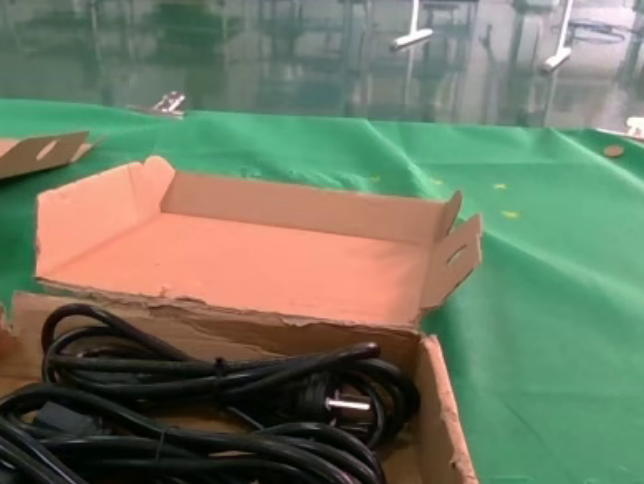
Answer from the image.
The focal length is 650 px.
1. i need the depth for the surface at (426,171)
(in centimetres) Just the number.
61.2
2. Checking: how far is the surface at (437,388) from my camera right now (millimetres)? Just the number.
304
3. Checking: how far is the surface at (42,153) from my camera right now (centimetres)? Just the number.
51.9
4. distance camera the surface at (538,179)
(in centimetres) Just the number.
60.7
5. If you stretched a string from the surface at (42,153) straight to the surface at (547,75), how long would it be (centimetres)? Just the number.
310.0
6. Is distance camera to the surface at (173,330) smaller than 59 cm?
Yep.
